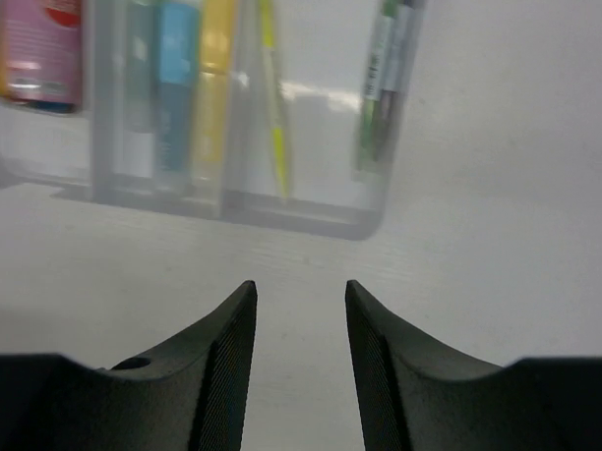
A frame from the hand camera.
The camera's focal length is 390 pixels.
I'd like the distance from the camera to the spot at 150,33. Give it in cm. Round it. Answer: 22 centimeters.
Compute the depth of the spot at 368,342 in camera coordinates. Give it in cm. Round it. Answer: 9 centimeters.
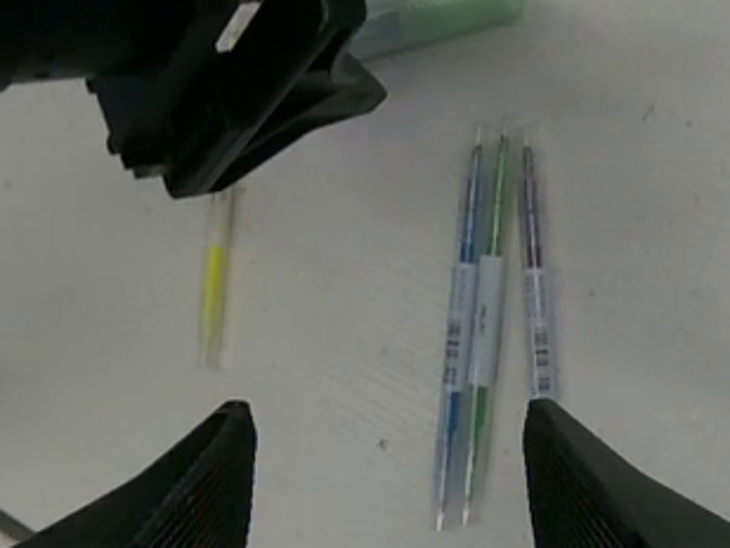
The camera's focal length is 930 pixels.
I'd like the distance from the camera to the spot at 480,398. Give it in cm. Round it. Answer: 35 centimeters.
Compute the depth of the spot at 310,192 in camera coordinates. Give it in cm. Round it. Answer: 38 centimeters.
